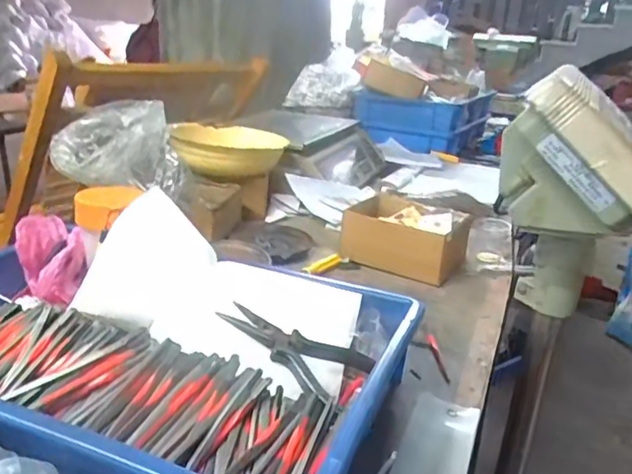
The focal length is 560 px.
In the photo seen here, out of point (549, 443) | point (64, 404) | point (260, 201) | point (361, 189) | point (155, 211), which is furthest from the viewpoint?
point (549, 443)

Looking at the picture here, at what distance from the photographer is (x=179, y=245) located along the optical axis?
21.01 inches

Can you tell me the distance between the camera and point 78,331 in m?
0.440

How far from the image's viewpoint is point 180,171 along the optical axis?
739mm

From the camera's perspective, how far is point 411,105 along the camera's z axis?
131.9cm

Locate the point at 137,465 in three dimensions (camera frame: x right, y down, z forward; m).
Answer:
(-0.099, 0.126, 0.309)

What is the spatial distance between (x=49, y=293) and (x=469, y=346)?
0.424 m

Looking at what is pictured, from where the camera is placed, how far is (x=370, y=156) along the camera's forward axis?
1191 mm

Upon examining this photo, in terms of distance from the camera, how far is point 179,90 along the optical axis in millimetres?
1130

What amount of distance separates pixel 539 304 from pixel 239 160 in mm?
469

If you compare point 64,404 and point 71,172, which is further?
point 71,172

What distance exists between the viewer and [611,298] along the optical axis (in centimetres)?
208.9

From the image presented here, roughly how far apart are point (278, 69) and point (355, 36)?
4.321 ft

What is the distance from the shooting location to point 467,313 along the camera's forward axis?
2.131ft

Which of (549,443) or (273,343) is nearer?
(273,343)

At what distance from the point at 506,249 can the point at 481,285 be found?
16.3cm

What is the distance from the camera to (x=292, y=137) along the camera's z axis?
1.340 metres

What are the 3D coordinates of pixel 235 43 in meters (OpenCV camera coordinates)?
(-0.193, -0.465, 1.338)

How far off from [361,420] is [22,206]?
0.838 metres

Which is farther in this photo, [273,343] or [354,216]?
[354,216]

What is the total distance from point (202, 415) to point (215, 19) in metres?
1.152

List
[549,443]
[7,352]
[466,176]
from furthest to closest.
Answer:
[549,443]
[466,176]
[7,352]

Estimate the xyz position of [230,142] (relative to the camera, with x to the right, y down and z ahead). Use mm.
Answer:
(-144, -160, 944)
